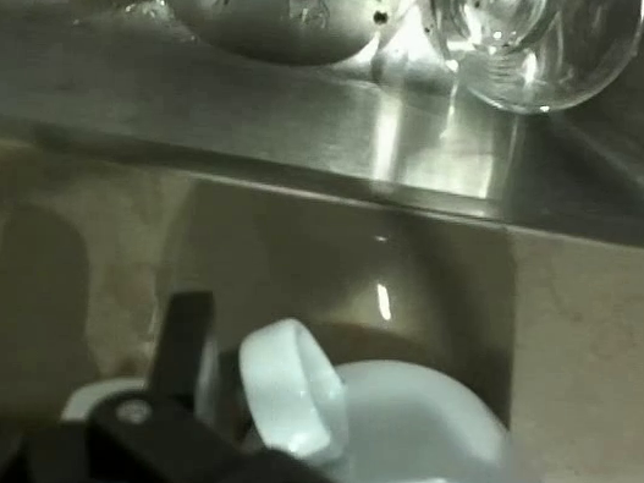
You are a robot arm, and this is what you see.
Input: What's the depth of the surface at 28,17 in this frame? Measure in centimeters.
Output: Looks like 38.2 centimeters.
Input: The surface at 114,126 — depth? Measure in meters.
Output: It's about 0.259 meters away.
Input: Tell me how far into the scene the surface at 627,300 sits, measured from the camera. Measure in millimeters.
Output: Roughly 242 millimeters.
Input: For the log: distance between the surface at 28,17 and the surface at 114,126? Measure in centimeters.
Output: My estimate is 15.3 centimeters.
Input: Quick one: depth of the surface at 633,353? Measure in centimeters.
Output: It's roughly 24.8 centimeters from the lens.
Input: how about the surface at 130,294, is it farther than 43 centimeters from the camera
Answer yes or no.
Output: no
